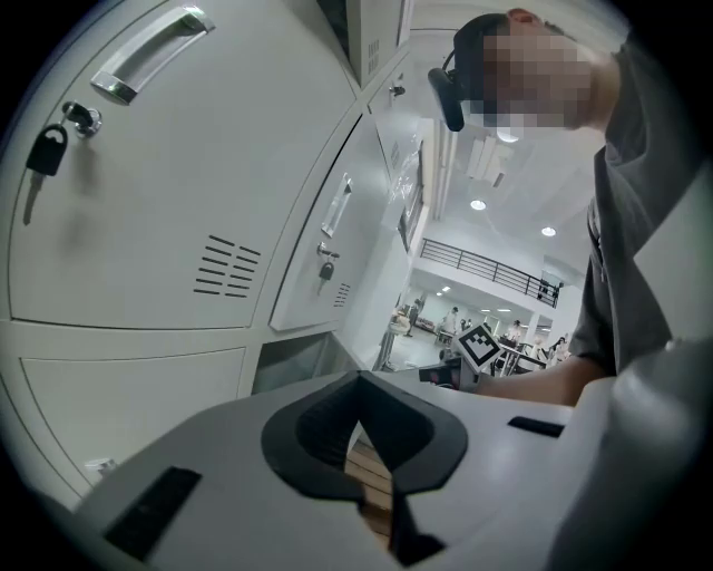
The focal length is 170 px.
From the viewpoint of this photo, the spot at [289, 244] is 23.1 cm away.
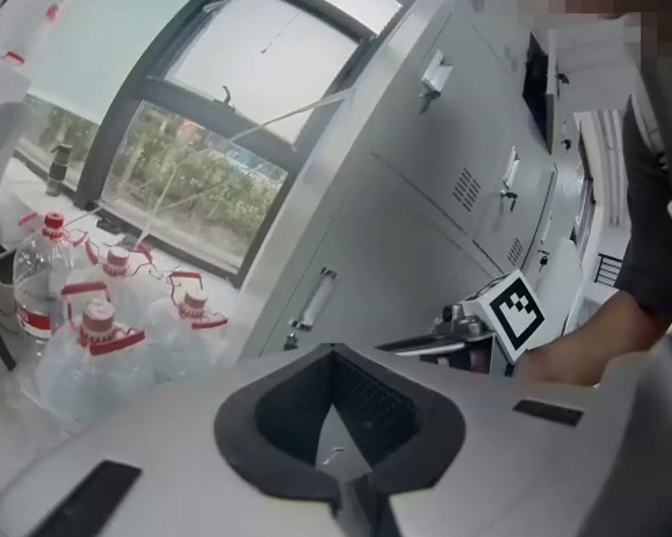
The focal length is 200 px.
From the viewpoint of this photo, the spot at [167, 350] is 41.9 cm away.
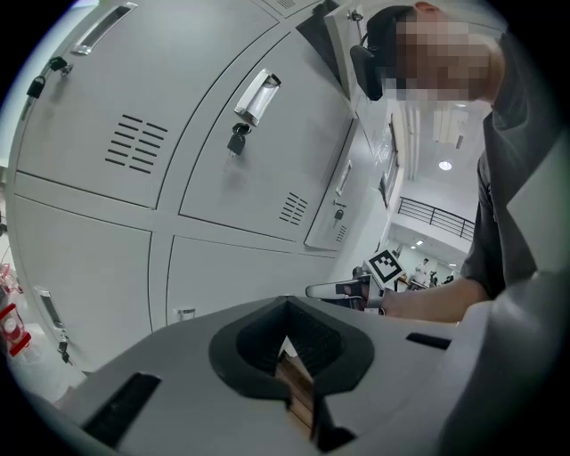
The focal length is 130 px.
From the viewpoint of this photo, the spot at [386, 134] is 61.7 cm away.
